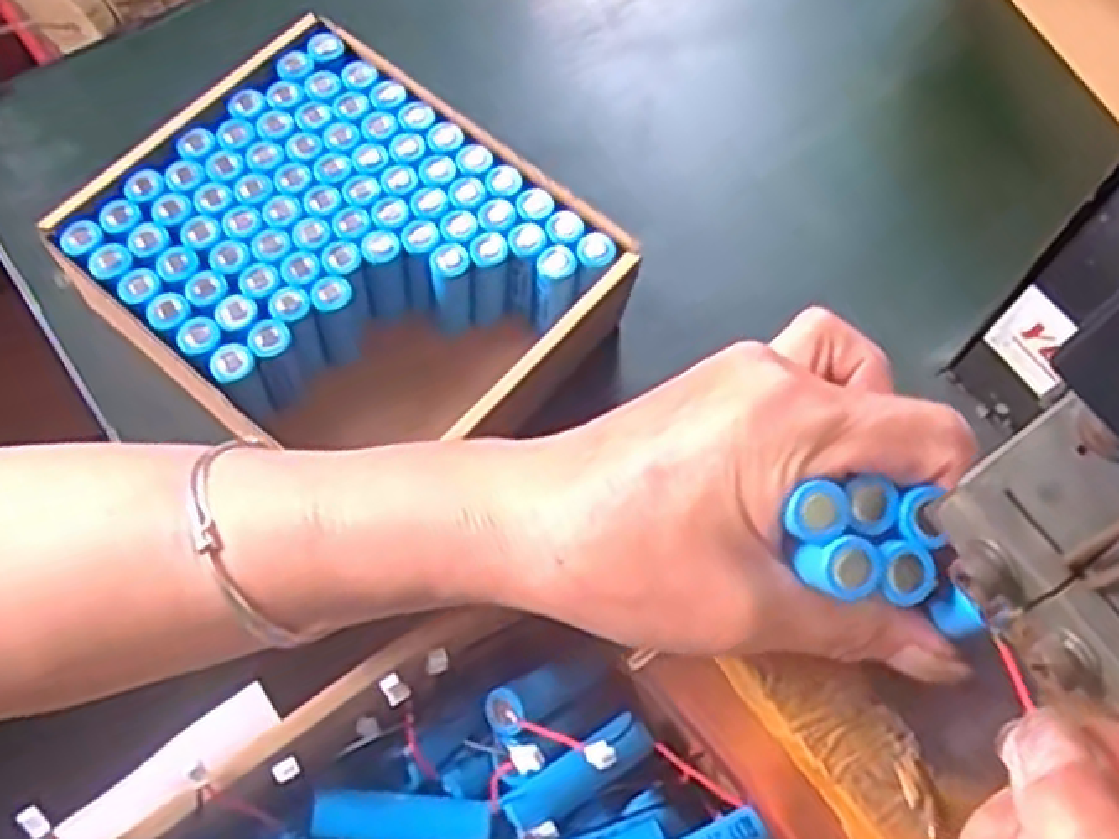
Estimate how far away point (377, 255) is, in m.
0.369
